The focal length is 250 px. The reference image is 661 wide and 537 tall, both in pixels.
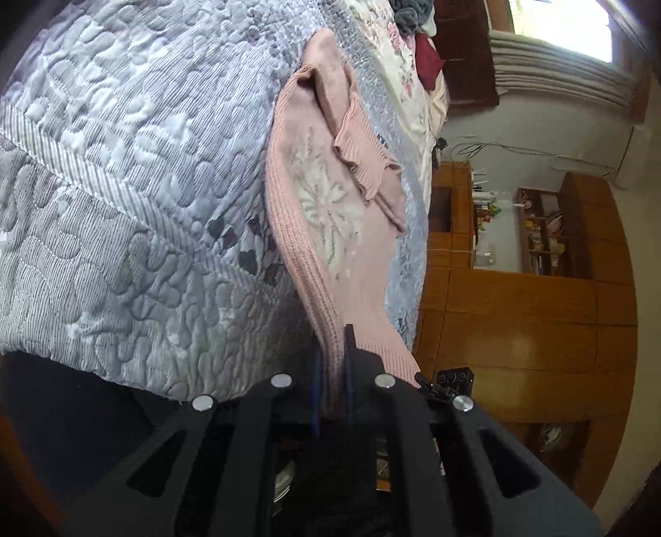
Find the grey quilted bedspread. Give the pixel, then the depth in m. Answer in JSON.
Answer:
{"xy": [123, 186], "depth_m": 0.105}

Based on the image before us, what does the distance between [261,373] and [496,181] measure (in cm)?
298.6

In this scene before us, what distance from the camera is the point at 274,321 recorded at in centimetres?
25.7

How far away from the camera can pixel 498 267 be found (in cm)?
223.7

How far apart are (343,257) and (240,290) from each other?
202 mm

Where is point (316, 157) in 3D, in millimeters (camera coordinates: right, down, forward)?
(-20, -150, 312)

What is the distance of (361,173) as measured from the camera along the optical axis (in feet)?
1.46

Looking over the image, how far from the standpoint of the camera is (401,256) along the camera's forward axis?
0.68 m

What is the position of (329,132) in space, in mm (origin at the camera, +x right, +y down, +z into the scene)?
(-5, -210, 344)

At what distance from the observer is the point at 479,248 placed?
239.0 cm

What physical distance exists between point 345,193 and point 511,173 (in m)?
2.72

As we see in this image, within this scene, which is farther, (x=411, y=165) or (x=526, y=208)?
(x=526, y=208)

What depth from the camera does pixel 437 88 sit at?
47.01 inches

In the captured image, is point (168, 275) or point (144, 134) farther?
point (168, 275)

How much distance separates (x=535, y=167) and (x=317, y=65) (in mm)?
2802

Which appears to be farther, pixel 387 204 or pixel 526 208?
pixel 526 208

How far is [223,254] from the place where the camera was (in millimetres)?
192

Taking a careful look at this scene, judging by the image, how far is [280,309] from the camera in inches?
10.41
